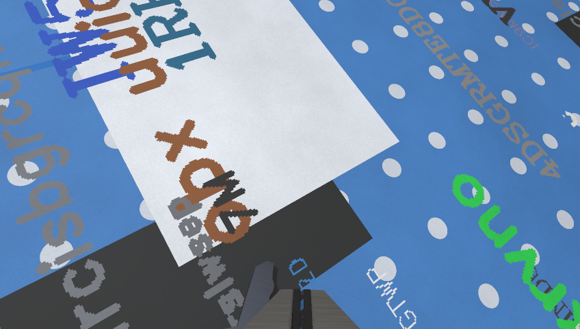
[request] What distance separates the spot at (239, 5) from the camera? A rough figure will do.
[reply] approx. 17 cm
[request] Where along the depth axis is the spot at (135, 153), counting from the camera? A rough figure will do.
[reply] approx. 13 cm
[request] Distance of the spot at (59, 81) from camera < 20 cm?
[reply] yes
